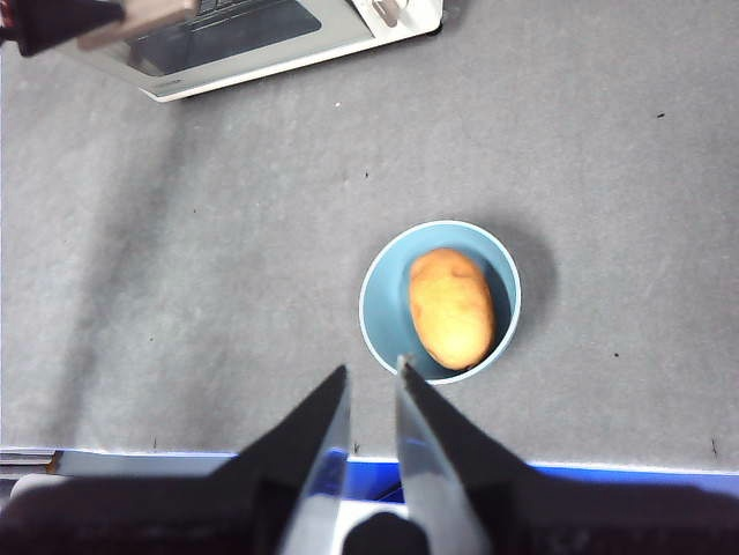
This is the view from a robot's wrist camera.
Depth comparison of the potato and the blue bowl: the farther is the blue bowl.
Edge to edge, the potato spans 6cm.
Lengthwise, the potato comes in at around 9cm.
